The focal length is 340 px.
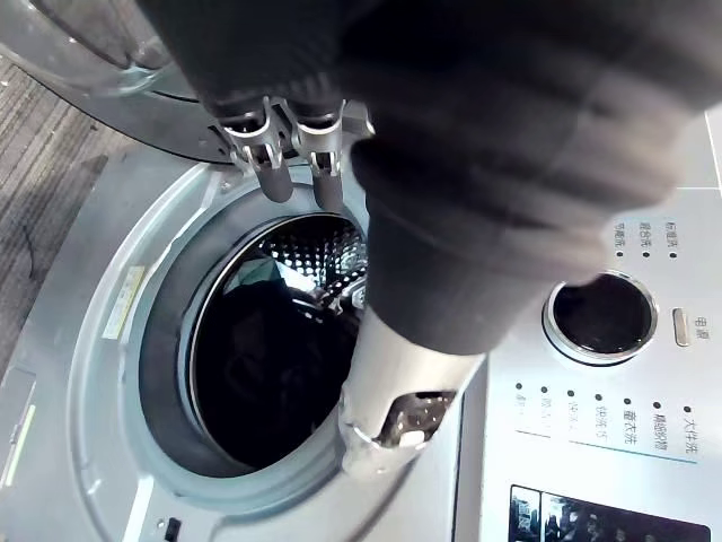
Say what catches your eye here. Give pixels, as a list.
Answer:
- dark drum [266,351]

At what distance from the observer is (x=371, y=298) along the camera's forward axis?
0.078m

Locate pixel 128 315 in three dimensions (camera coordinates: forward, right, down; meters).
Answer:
(0.391, -0.280, 0.038)

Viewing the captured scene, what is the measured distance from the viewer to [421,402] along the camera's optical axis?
87mm

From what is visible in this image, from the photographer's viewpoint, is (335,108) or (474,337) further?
(335,108)

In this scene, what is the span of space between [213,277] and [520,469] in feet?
1.286

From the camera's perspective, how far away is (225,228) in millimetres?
425

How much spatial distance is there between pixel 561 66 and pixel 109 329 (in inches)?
18.98

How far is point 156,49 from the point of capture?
275 mm

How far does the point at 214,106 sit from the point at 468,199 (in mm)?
80

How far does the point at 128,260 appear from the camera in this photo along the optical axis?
42.9cm

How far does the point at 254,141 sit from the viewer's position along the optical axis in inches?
5.44

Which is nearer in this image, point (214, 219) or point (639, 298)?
point (639, 298)

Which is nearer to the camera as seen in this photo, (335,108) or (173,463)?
(335,108)

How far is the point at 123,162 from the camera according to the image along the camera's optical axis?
1.833 feet

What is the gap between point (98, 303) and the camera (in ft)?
1.353

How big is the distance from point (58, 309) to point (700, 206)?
680 millimetres

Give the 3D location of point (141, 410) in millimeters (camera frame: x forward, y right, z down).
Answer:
(326, -220, 123)
